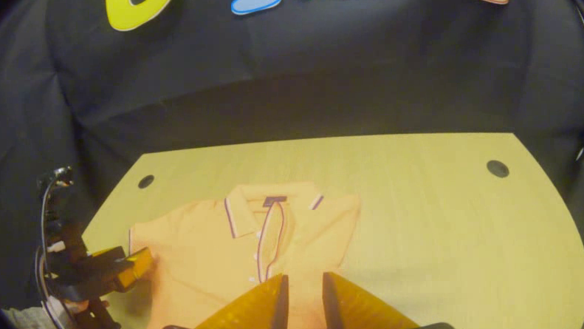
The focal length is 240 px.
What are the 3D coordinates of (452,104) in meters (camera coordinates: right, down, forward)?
(0.385, -0.171, 0.465)

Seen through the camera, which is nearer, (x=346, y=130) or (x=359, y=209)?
(x=359, y=209)

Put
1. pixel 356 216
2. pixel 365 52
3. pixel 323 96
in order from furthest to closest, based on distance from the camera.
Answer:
pixel 323 96 → pixel 365 52 → pixel 356 216

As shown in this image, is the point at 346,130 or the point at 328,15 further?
the point at 346,130

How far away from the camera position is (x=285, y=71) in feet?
1.60

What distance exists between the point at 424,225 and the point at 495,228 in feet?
0.43

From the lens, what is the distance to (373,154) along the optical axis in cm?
50.2

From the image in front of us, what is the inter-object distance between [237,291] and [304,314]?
101 mm

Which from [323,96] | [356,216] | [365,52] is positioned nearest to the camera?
[356,216]

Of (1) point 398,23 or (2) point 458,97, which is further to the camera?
(2) point 458,97

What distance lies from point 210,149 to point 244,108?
0.19m

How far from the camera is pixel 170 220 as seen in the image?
1.434ft

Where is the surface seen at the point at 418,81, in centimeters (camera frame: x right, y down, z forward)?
(28.0, -21.4, 44.8)

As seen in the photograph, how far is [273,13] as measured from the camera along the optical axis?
399 mm

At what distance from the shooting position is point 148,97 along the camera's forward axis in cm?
58.3

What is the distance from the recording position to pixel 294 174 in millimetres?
500

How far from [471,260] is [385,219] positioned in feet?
0.53

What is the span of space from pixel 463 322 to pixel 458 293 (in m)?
0.05

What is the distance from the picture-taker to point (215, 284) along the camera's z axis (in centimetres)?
29.8

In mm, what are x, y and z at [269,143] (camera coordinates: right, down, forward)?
(-59, -65, 627)

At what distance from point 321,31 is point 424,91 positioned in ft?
0.90

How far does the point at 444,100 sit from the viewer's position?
464 millimetres

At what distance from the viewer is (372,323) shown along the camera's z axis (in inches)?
3.11
